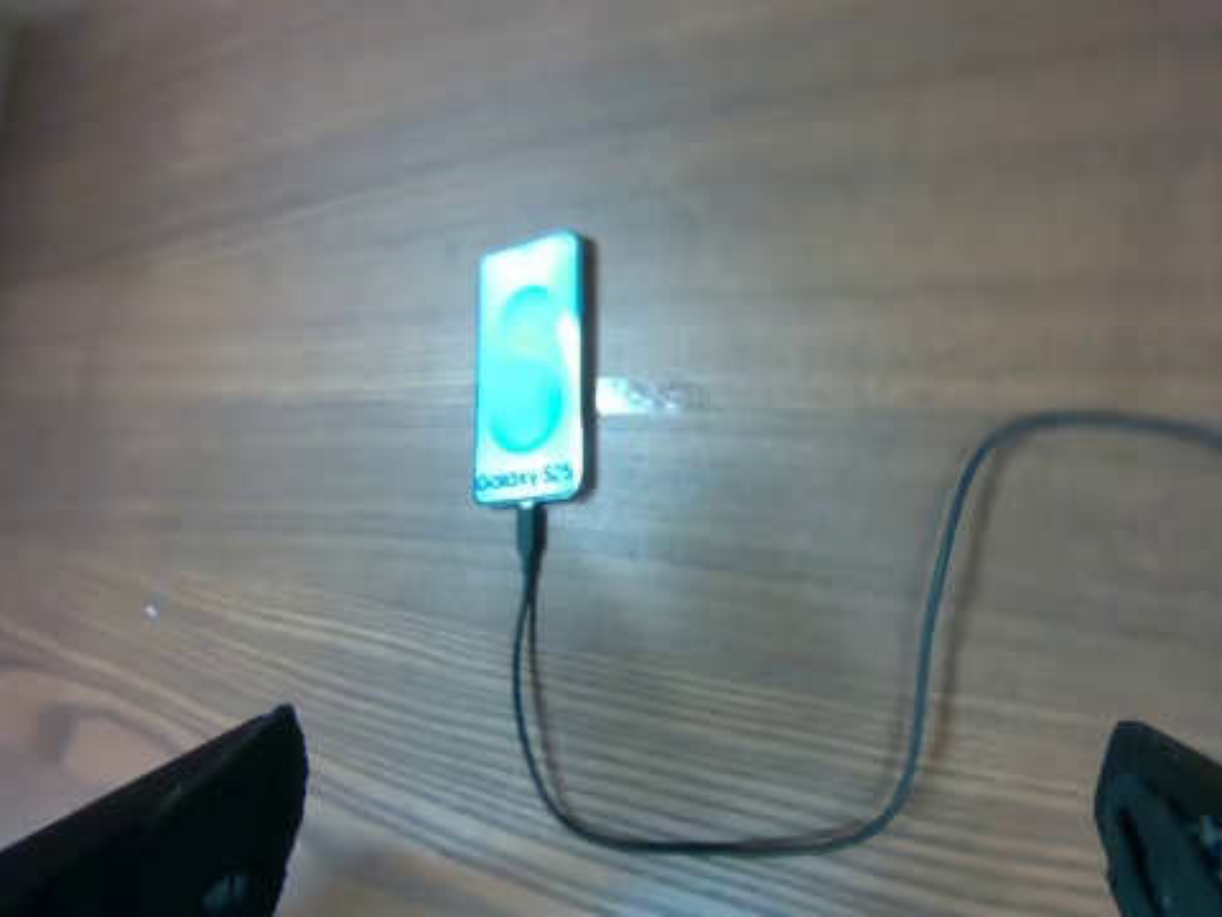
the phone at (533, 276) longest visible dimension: 143 mm
